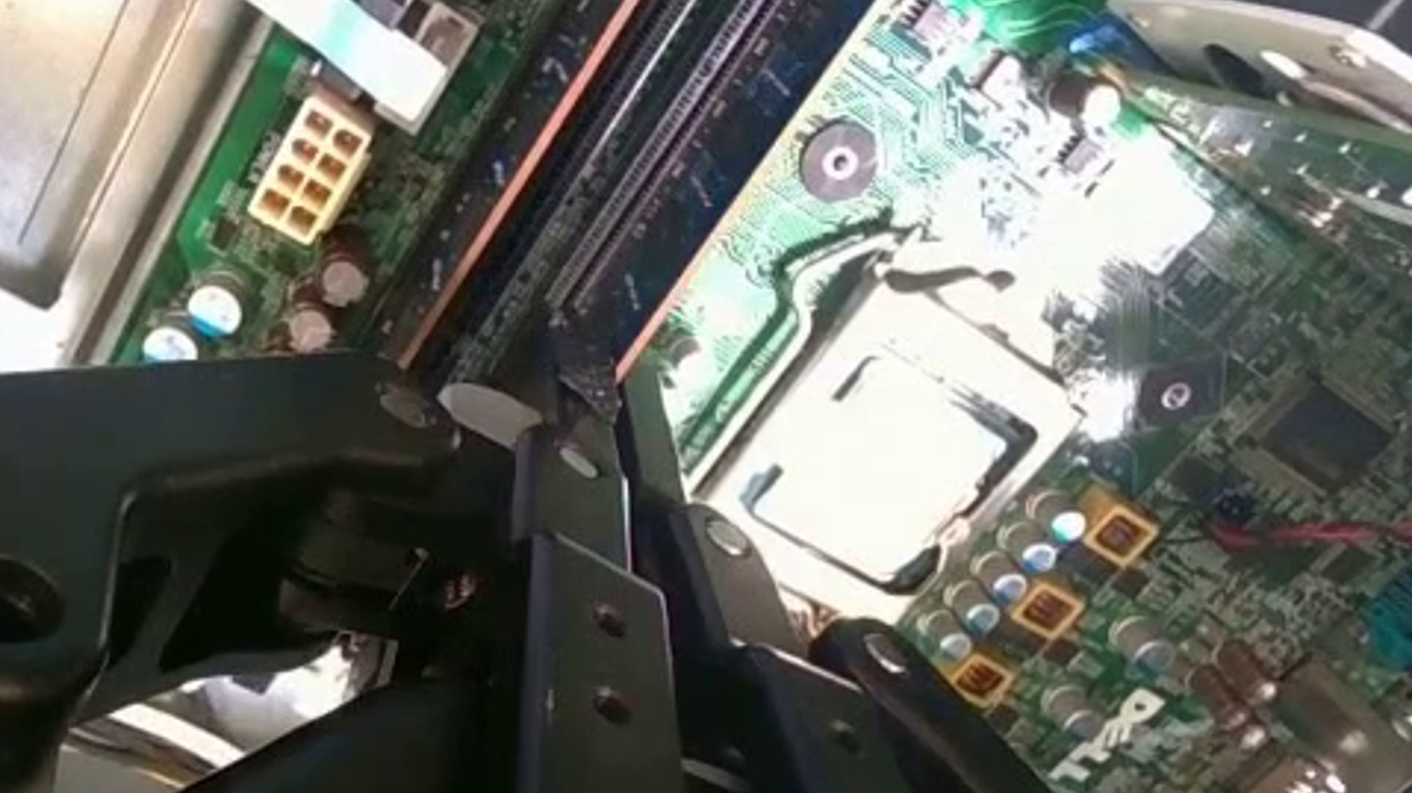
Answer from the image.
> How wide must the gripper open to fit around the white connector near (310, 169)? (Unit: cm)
approximately 1.1 cm
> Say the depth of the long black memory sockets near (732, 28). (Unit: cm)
approximately 15.6 cm
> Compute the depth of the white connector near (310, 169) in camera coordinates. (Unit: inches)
approximately 6.3 in
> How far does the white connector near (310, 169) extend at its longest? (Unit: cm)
approximately 2.0 cm
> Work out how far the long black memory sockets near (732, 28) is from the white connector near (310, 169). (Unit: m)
approximately 0.060 m
